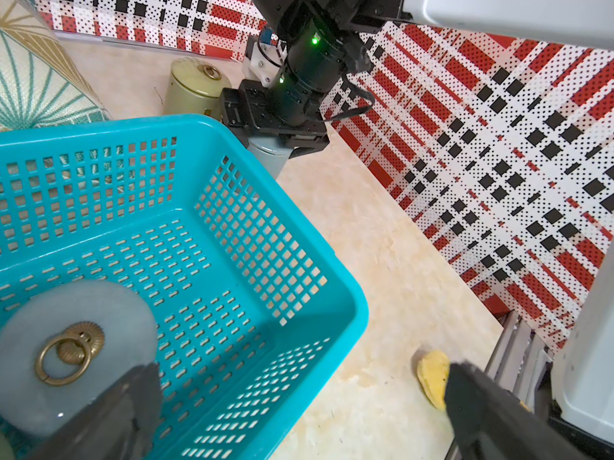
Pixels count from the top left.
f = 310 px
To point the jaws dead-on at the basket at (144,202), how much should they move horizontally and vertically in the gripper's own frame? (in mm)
Left by 167mm, down by 60mm.
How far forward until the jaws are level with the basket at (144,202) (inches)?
9.2in.
